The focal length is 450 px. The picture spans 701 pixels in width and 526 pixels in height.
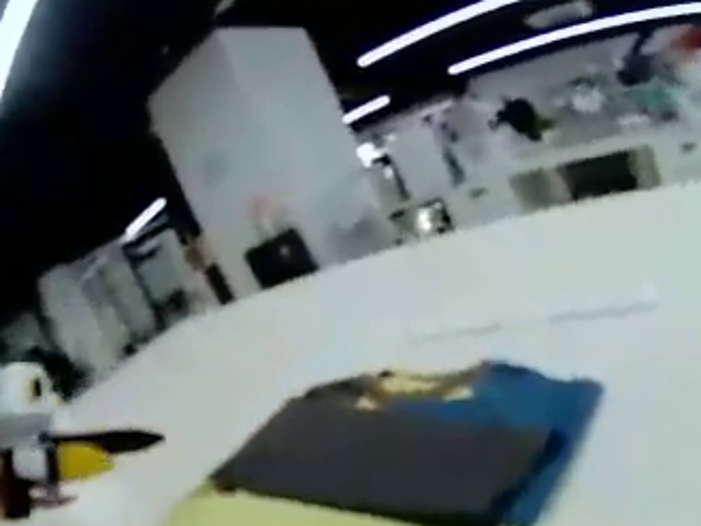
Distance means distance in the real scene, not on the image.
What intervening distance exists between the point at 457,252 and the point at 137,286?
6.195 m

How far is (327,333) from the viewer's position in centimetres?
75.1

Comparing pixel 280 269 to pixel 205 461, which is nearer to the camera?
pixel 205 461

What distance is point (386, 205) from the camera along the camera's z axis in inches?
111.41

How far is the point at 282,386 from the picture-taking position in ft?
1.966

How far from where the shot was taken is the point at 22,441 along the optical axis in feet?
1.017

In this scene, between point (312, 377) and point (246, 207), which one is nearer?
point (312, 377)

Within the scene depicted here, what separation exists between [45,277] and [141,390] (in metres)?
5.535

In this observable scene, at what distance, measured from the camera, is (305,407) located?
47.8cm

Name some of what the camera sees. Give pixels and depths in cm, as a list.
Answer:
- white strip [542, 322]: 45.4 cm

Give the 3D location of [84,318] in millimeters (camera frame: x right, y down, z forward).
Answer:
(-3716, 557, 5417)

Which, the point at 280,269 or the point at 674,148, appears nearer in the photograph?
the point at 674,148

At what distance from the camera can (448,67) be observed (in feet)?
19.948

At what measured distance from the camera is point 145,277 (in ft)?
20.091

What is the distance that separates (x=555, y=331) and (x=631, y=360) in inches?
4.38

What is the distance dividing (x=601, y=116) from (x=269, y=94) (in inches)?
166.84

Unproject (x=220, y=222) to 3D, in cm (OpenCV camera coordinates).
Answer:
(-99.1, -33.9, 333.9)

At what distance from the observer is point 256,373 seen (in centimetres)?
71.1
